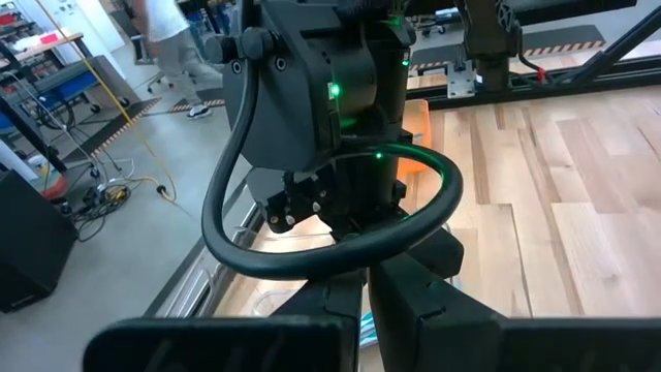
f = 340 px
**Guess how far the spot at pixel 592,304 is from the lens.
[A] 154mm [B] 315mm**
[B] 315mm

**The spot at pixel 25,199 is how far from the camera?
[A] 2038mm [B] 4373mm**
[A] 2038mm

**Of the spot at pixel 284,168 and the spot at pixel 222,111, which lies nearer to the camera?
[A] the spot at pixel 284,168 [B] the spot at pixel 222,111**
[A] the spot at pixel 284,168

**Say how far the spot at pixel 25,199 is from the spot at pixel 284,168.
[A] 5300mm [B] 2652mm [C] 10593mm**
[B] 2652mm

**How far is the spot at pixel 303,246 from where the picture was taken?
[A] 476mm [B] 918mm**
[A] 476mm

